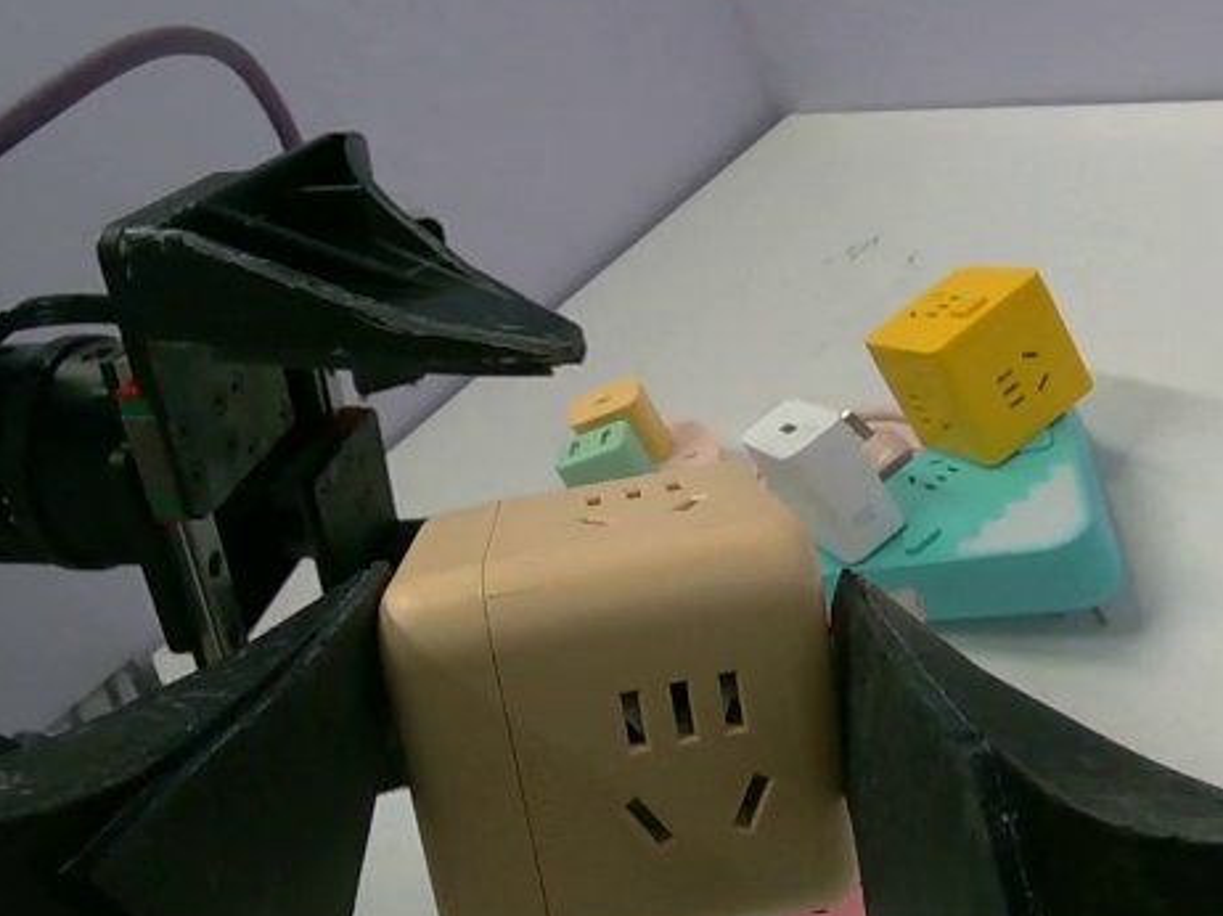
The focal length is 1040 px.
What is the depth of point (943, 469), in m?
0.447
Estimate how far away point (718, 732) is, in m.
0.129
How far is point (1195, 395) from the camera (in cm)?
45.6
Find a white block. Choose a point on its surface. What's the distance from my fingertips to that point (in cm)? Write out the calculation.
Where the fingertips would meet: pixel (614, 603), depth ≈ 14.9 cm
White block: pixel (808, 454), depth ≈ 40.8 cm
Ahead = object depth − fingertip depth = 40.8 − 14.9 = 25.9 cm
Right of the fingertips ≈ 6.7 cm
Down from the fingertips ≈ -2.6 cm
Straight-line distance = √(ahead² + right² + down²) = √(25.9² + 6.7² + (-2.6)²) = 26.9 cm
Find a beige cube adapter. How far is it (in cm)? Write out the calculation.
Location: (610, 649)
Edge pixels: (408, 756), (828, 672)
Size in pixels = √((828 − 408)² + (756 − 672)²) = 428 px
Actual size ≈ 5.3 cm
Depth = focal length × actual size ÷ size in pixels = 1040 × 5.3 ÷ 428 = 12.9 cm
